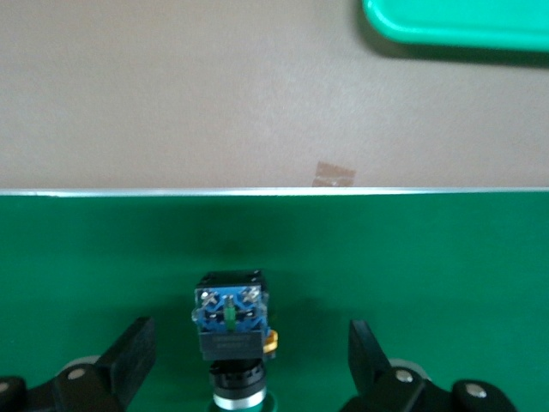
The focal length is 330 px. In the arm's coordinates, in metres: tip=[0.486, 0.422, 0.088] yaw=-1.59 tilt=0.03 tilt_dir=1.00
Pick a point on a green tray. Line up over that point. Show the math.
Green tray: pixel (444, 272)
Going straight down, the gripper lands at: (254, 328)
Gap right in the picture ≈ 0.106 m
Gap up in the picture ≈ 0.020 m
Picture right, in the arm's axes = (cos(yaw), sin(yaw)) = (cos(-1.59), sin(-1.59)) = (-0.019, -1.000)
Picture up, in the arm's axes = (-sin(yaw), cos(yaw)) = (1.000, -0.019)
Move = gap right · picture right + gap up · picture up = 0.106 · (-0.019, -1.000) + 0.020 · (1.000, -0.019) = (0.018, -0.106) m
Goal = tip + move = (0.486, 0.422) + (0.018, -0.106) = (0.504, 0.316) m
Distance to move = √(0.018² + (-0.106)²) = 0.108 m
Lined up already (within 0.02 m)? 0.108 ≥ 0.02, so no
